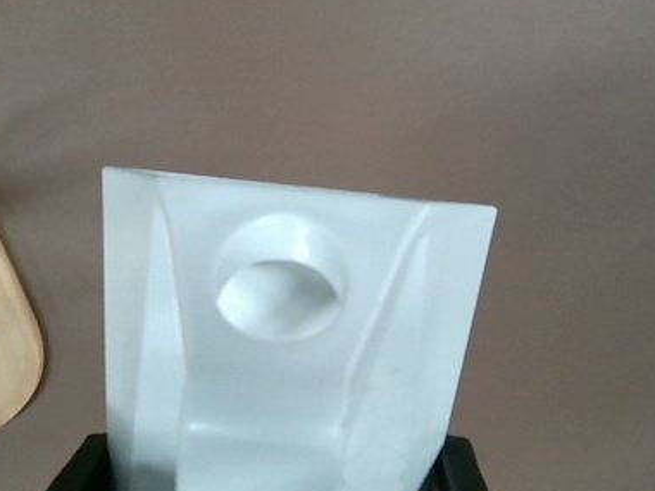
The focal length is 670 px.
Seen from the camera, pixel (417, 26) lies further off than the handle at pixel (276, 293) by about forty centimetres.
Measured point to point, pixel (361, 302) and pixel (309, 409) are two centimetres apart.
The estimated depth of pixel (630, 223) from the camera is fifty-six centimetres.
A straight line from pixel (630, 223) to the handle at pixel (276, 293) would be fifty-two centimetres long.
